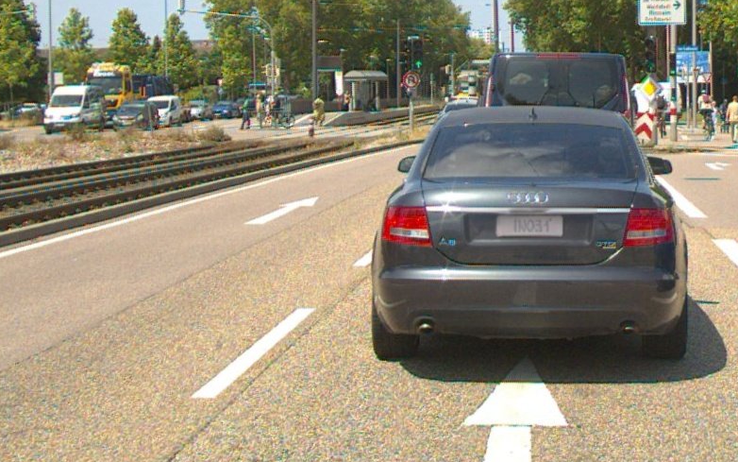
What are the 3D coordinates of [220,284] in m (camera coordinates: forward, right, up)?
(12.83, -1.19, -0.41)

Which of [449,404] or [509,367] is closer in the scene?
[449,404]

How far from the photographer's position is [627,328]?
26.7 feet

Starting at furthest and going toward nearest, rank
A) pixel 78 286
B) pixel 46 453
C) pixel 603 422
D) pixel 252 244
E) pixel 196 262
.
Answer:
pixel 252 244 > pixel 196 262 > pixel 78 286 > pixel 603 422 > pixel 46 453

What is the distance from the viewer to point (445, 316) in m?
8.12

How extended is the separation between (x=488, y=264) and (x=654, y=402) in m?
1.13

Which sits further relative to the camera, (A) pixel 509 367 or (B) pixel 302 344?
(B) pixel 302 344

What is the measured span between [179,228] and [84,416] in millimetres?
10701

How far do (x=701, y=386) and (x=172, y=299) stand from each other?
16.3ft

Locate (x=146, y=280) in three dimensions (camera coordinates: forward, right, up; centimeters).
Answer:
(1330, -185, -38)

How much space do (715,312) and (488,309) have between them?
126 inches

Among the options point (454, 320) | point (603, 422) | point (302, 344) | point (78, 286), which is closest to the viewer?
point (603, 422)

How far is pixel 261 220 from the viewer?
19.1 m

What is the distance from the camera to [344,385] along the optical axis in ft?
27.3

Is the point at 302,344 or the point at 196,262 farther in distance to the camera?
the point at 196,262

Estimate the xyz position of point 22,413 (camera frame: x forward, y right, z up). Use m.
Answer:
(7.74, -1.65, -0.82)

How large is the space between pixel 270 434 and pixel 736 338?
3.71 meters

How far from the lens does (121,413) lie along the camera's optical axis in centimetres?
760

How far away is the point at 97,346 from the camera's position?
975 cm

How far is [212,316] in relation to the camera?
35.8ft

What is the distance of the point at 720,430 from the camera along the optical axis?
7.16m

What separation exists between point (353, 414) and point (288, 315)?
343 centimetres

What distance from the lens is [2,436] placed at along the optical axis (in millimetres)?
7231
